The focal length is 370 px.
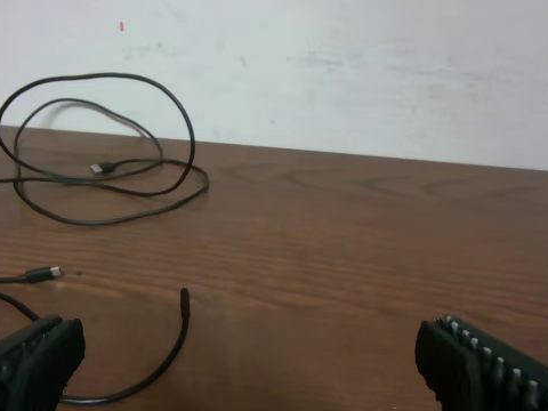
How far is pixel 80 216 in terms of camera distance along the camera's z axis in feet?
1.321

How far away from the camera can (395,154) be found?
62.8cm

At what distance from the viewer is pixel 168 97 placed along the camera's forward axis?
57.0cm

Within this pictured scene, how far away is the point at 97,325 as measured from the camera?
0.929ft

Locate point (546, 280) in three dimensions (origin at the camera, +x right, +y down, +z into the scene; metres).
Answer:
(0.282, 0.078, 0.398)

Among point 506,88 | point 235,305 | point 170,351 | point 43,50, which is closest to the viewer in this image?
point 170,351

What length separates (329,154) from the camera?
2.009ft

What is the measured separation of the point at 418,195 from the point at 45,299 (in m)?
0.462

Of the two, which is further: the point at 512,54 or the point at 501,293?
the point at 512,54

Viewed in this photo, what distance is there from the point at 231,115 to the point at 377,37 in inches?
9.53

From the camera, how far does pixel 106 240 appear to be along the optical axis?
0.372m

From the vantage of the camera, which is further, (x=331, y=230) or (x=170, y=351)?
(x=331, y=230)

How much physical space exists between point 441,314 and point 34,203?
1.455 ft

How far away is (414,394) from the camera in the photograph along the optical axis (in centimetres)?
26.8

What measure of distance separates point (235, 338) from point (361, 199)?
0.281 meters

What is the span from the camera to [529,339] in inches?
12.77

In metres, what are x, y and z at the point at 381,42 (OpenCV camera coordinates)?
(0.154, -0.234, 0.541)

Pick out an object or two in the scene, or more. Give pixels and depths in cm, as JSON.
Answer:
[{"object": "white wall", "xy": [343, 69], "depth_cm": 55.7}]
